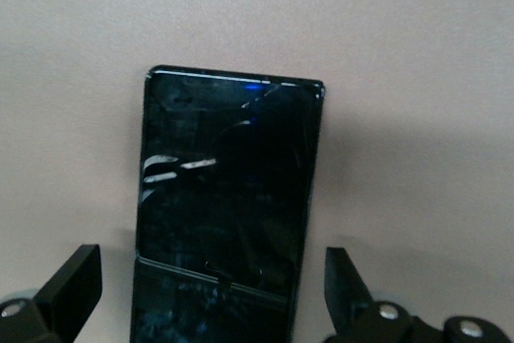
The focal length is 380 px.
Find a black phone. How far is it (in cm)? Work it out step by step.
Location: (229, 146)
Opposite edges: (138, 208), (306, 219)
Span in pixels = √((306 − 138)² + (219 − 208)²) = 168 px
True span ≈ 6.8 cm
Depth = focal length × true span ÷ span in pixels = 380 × 6.8 ÷ 168 = 15.4 cm
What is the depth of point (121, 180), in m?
0.167
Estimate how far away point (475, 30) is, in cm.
15.1
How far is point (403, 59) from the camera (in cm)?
15.4
